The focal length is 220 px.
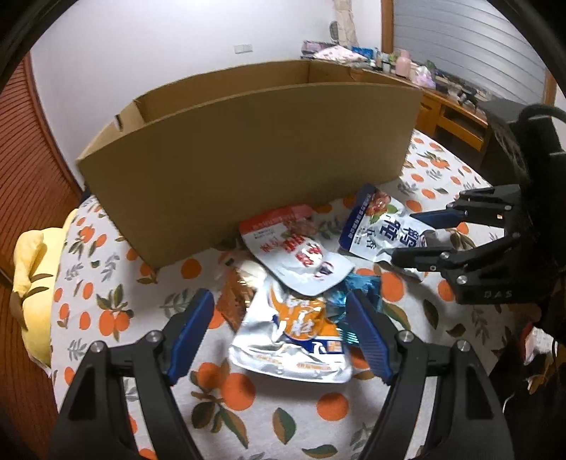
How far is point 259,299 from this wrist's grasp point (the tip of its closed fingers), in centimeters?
1.5

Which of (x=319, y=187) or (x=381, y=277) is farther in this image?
(x=319, y=187)

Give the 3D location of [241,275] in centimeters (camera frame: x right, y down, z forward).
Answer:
(-2.9, 2.9, 15.2)

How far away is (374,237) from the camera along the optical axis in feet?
0.570

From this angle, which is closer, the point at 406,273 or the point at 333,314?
the point at 333,314

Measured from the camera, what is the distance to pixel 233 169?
0.470ft

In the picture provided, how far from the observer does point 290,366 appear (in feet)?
0.327

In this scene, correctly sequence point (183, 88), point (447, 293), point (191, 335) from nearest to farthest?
point (191, 335) < point (447, 293) < point (183, 88)

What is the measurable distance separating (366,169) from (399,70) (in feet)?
5.663

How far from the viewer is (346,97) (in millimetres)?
133

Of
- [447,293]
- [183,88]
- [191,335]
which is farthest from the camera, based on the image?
[183,88]

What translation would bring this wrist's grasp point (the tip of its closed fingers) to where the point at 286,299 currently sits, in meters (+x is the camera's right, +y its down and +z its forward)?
(0.003, 0.005, 0.001)

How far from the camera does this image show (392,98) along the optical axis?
148 millimetres

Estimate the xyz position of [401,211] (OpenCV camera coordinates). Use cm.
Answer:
(10.9, -2.2, 17.5)

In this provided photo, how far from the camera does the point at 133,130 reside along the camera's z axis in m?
0.091

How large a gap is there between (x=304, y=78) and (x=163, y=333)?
16.19 inches

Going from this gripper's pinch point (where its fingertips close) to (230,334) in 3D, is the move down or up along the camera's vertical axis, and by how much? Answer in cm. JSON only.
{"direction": "down", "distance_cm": 3.6}

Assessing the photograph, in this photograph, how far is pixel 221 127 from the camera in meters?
0.116

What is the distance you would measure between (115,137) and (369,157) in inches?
9.91

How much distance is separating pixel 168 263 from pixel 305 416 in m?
0.168

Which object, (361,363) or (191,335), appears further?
(361,363)

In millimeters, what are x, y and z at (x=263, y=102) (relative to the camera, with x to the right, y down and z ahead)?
(-11, -81, 114)

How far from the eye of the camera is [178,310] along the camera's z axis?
0.154 m

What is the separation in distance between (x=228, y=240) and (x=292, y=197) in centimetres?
7.0

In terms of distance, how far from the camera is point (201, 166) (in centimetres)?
13.0

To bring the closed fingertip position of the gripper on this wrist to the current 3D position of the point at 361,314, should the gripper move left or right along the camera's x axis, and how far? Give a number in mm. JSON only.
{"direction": "right", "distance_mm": 38}

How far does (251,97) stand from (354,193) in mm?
161
